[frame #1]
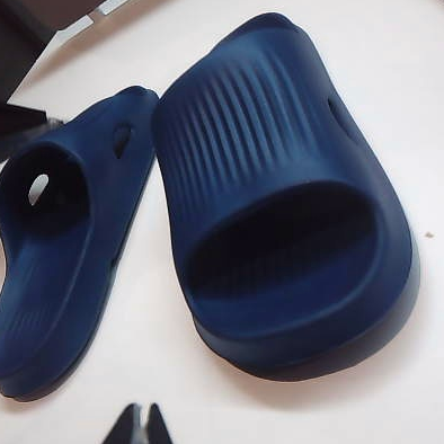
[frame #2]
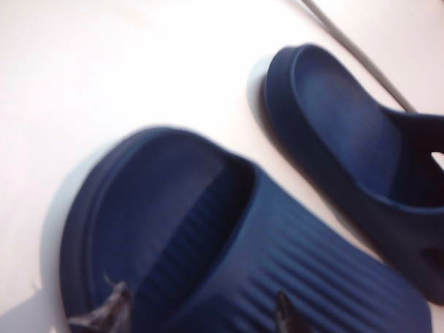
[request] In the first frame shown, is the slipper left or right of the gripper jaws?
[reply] Left
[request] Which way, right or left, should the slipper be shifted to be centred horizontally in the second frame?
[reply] Left
